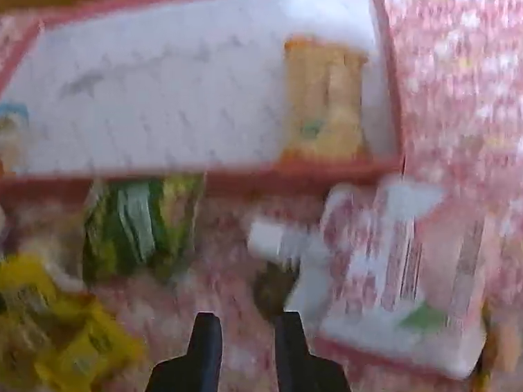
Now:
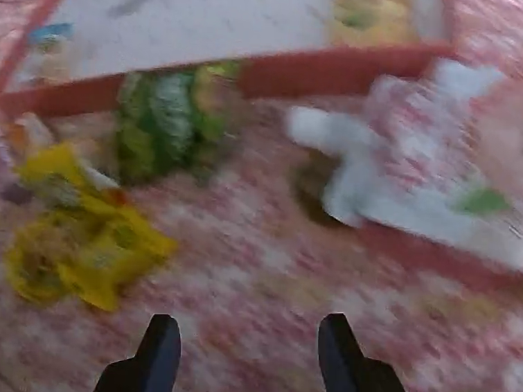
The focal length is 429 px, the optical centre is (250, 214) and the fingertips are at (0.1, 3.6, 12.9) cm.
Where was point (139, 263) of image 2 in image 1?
[115, 364]
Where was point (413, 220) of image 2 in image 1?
[364, 338]
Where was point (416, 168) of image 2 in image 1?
[366, 289]
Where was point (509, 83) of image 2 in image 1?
[450, 203]
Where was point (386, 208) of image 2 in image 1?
[340, 328]
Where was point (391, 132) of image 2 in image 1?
[343, 252]
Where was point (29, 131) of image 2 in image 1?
out of view
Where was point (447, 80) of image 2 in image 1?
[393, 201]
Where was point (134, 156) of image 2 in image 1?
[101, 261]
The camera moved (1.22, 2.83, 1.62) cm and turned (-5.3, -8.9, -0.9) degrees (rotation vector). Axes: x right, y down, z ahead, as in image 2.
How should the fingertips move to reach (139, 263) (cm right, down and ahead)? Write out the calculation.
Match in image 1: (115, 364)
Lens distortion: too large to triangulate
Depth ≈ 16.8 cm
Right of the camera ≈ -4.5 cm
Down from the camera ≈ 2.0 cm
Offset = (right, down, depth) - fingertips = (-4.5, 2.0, 16.8) - (0.1, 3.6, 12.9) = (-4.6, -1.6, 3.9) cm
Is that point where the fingertips would close? no
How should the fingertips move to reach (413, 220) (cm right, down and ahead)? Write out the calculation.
Match in image 1: (364, 338)
Lens distortion: small
Without the rotation = (364, 338) rotated by (5.3, 8.9, 0.9) degrees = (434, 304)
Shift in y = 304 - 220 = 84 px
Pixels from centre = 304 - 214 = 90 px
Depth = (focal length × move down - pixels from centre × move ahead) / shift = (429 × 2.83 - 90 × 1.62) / 84 = (1214.07 - 145.8) / 84 = 1068.27 / 84 = 12.7 cm
Right of the camera ≈ 5.1 cm
Down from the camera ≈ 0.2 cm
Offset = (right, down, depth) - fingertips = (5.1, 0.2, 12.7) - (0.1, 3.6, 12.9) = (5.0, -3.4, -0.2) cm
Is that point where the fingertips would close? no
